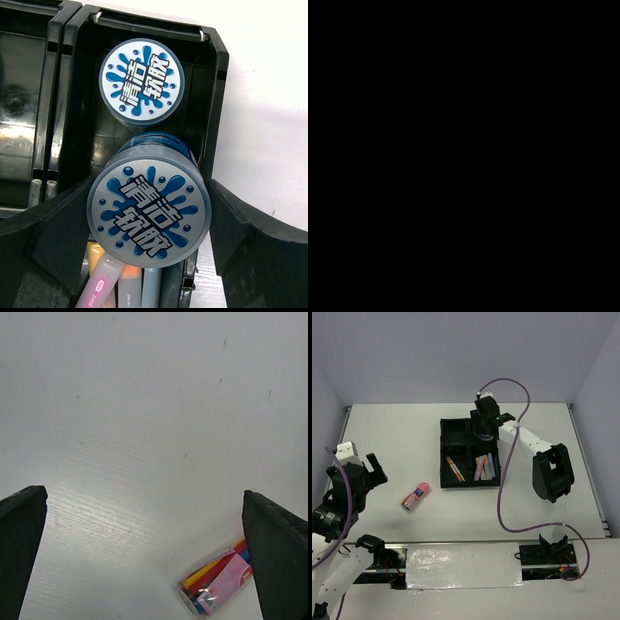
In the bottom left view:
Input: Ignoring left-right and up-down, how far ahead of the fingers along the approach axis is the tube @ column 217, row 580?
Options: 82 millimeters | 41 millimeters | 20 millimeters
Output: 41 millimeters
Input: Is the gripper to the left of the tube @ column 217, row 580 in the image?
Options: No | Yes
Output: Yes
